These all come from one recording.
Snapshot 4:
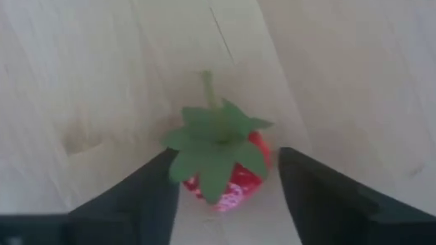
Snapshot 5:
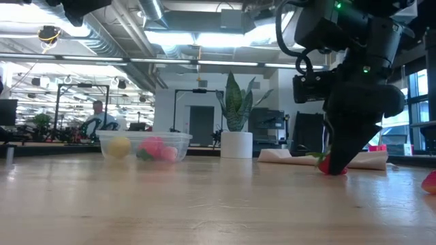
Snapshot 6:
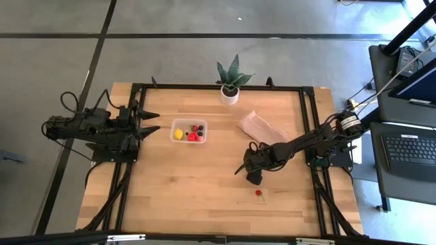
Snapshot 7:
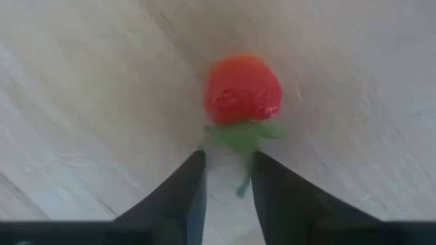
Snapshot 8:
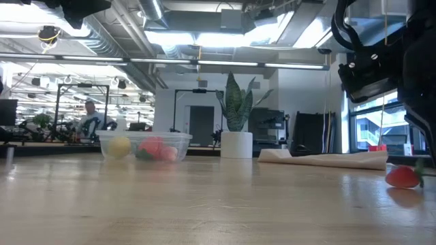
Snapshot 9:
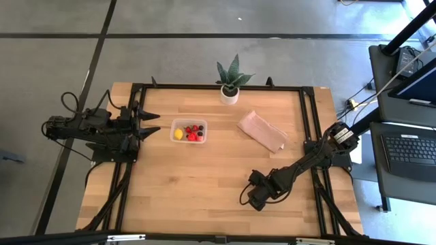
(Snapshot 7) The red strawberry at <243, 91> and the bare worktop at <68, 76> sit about 0.06 m from each other.
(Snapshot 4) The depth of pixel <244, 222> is 0.10 m.
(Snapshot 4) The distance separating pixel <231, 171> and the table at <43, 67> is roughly 0.08 m.
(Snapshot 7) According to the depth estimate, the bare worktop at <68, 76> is 0.09 m from the camera.
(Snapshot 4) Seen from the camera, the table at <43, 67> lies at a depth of 0.10 m.
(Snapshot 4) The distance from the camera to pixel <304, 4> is 0.10 m.
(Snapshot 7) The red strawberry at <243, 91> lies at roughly 0.09 m from the camera.
